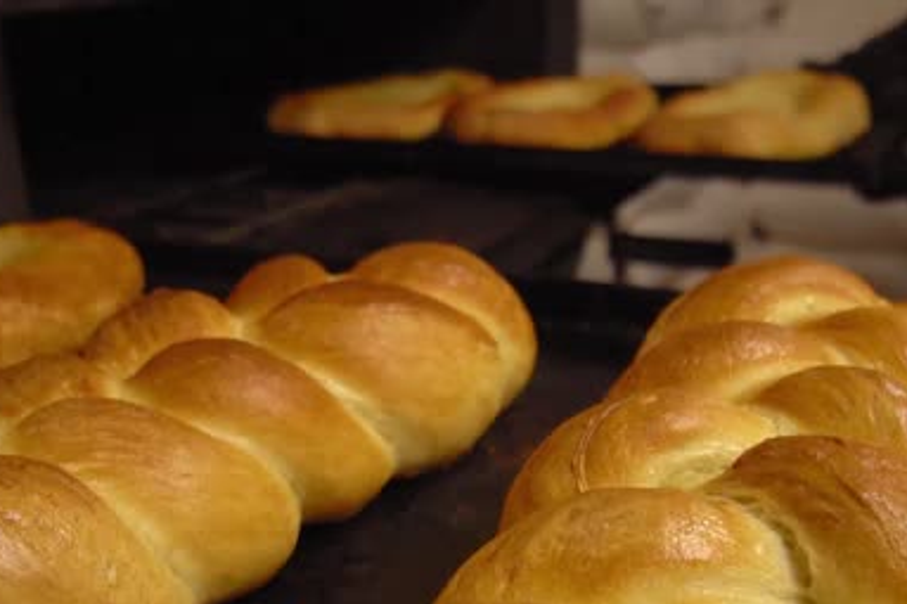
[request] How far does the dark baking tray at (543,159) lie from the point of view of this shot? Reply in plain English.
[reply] From where the picture was taken, the dark baking tray at (543,159) is about 139.7 cm away.
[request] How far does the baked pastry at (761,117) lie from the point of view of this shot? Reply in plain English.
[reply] From where the picture was taken, the baked pastry at (761,117) is about 139.8 cm away.
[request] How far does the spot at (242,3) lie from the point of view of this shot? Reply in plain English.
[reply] From where the picture was taken, the spot at (242,3) is about 154.9 cm away.
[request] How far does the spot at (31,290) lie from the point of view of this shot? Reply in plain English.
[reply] From where the picture was taken, the spot at (31,290) is about 105.6 cm away.
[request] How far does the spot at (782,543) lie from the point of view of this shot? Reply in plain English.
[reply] From where the picture was taken, the spot at (782,543) is about 79.2 cm away.
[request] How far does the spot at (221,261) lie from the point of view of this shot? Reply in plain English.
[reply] From where the picture was taken, the spot at (221,261) is about 118.3 cm away.
